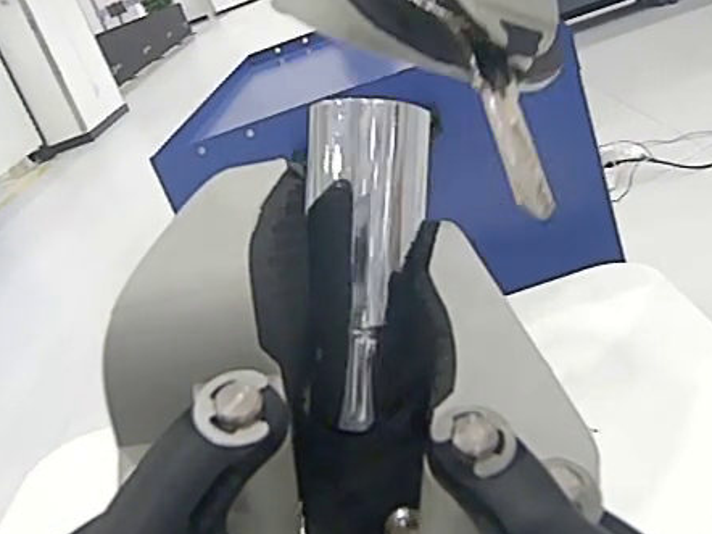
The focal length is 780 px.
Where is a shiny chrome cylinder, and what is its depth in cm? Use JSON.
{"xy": [369, 144], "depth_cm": 11.9}
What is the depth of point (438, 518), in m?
0.089
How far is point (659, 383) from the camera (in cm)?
52.5
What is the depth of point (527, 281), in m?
0.768
